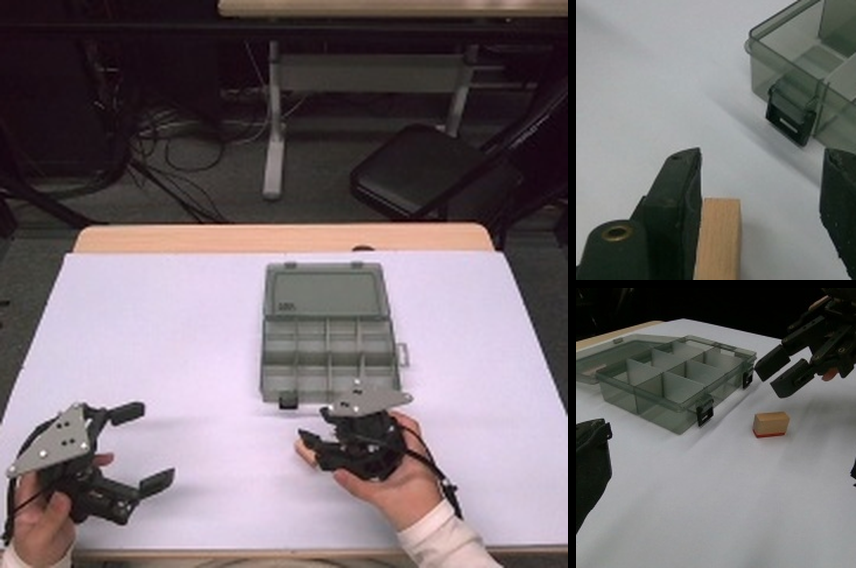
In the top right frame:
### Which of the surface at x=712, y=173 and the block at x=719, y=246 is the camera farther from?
the surface at x=712, y=173

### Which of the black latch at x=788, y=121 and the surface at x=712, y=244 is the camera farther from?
the black latch at x=788, y=121

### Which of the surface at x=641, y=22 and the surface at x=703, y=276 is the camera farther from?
the surface at x=641, y=22

